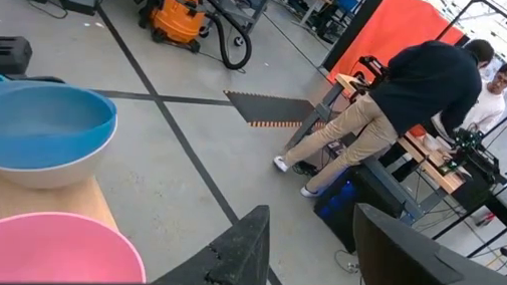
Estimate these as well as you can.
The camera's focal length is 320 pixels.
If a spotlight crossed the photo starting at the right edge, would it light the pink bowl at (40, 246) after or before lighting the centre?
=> After.
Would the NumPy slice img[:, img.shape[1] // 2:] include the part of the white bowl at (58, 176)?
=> No.
